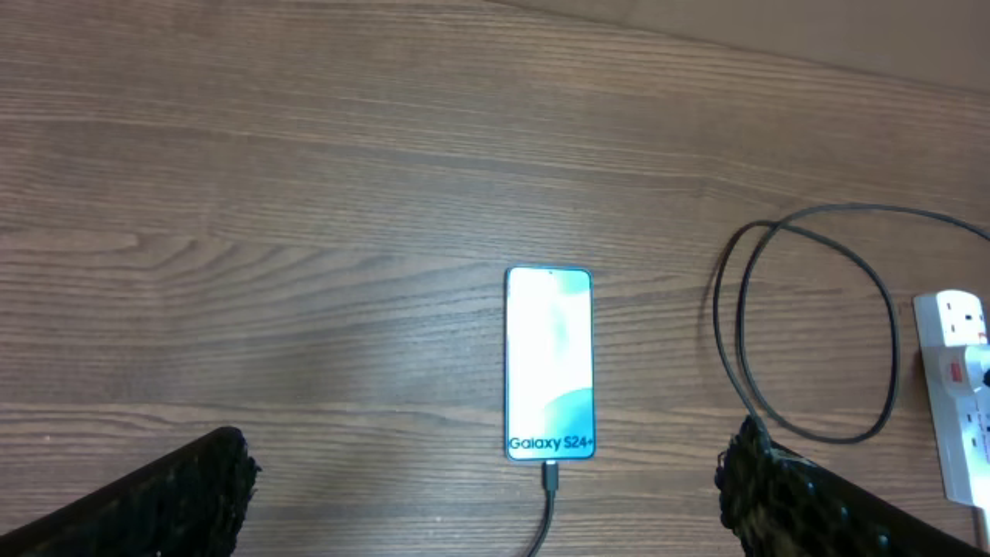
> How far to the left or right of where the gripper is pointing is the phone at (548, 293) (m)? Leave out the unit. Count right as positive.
+0.044
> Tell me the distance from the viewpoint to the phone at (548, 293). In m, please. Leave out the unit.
0.425
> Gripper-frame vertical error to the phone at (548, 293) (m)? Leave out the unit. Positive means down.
+0.125
